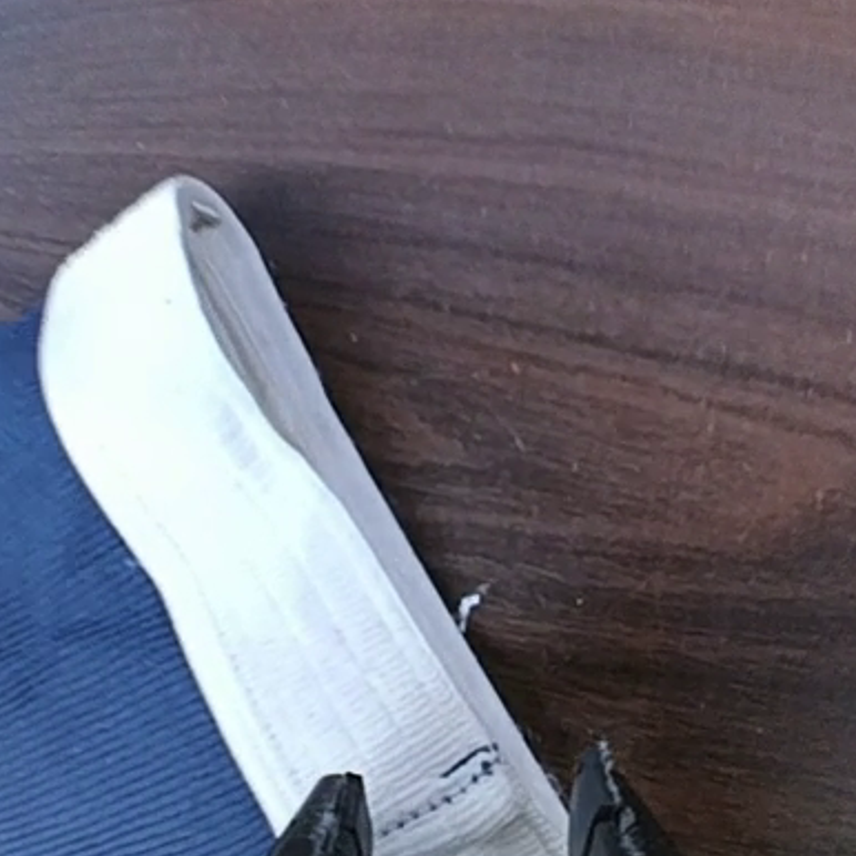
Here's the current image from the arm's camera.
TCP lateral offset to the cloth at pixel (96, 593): 7 centimeters to the left
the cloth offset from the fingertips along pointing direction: 3 centimeters
